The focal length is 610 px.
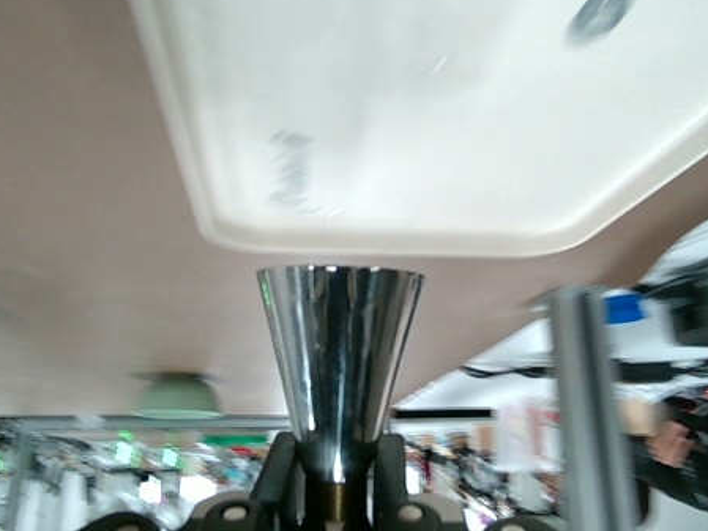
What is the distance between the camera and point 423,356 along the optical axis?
2.639ft

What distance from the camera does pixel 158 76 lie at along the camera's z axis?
0.227m

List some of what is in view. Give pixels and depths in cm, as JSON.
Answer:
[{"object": "shiny metal measuring cup", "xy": [339, 369], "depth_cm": 13.5}]

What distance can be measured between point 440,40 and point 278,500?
0.514 feet

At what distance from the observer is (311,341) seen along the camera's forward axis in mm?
135

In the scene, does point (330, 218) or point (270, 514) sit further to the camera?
point (330, 218)

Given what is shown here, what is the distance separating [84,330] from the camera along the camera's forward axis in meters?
0.633

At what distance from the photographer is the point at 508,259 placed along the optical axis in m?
0.428

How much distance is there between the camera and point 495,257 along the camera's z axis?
1.373ft

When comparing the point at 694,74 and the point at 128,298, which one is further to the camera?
the point at 128,298

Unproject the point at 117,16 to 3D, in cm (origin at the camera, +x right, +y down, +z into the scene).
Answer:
(-7.6, -8.0, 19.7)

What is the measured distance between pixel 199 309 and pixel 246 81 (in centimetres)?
35.8

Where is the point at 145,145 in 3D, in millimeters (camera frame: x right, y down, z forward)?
(-93, -54, 277)

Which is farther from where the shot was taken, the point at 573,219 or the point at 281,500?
the point at 573,219

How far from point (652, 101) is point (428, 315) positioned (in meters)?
0.367

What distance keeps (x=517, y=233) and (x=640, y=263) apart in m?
0.125

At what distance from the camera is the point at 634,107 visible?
0.249m

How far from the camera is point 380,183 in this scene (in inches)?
12.38
